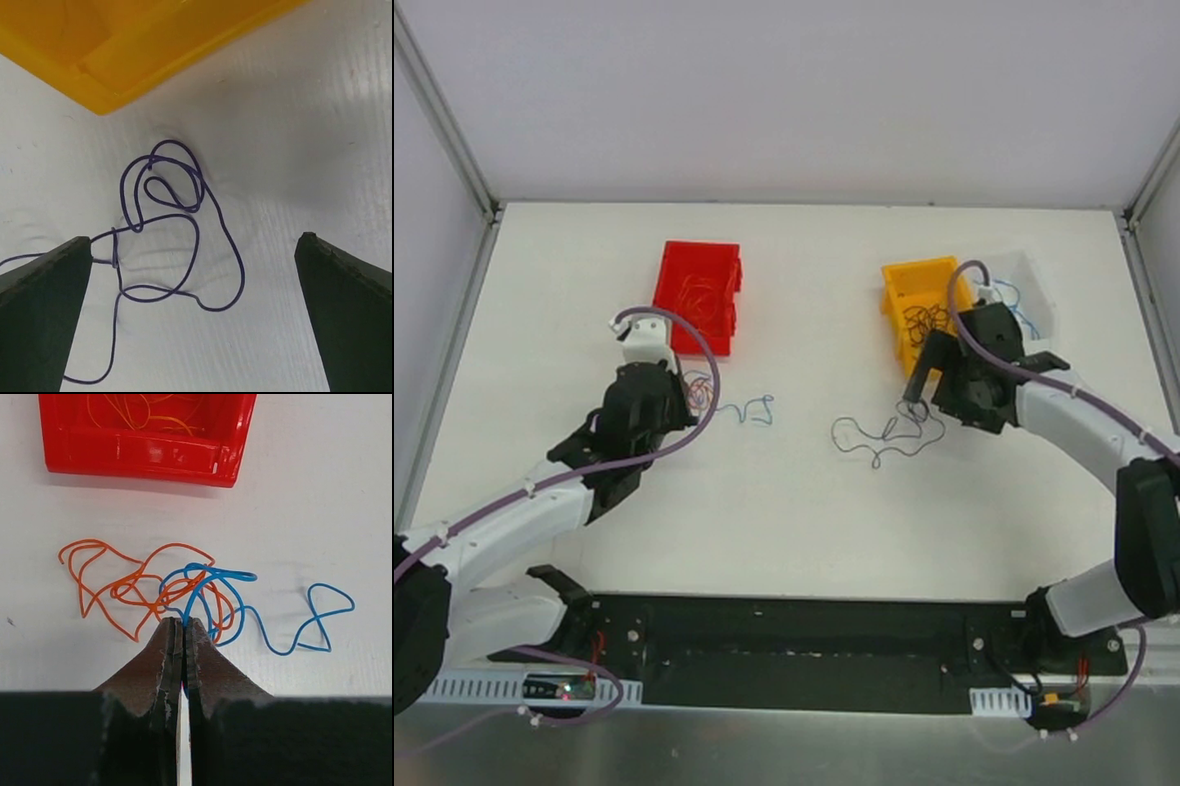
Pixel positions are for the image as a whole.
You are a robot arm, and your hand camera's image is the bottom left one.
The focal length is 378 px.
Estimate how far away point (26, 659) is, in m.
0.233
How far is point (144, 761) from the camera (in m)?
0.053
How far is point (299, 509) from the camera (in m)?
0.289
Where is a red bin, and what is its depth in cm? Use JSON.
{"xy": [150, 420], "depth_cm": 26.9}
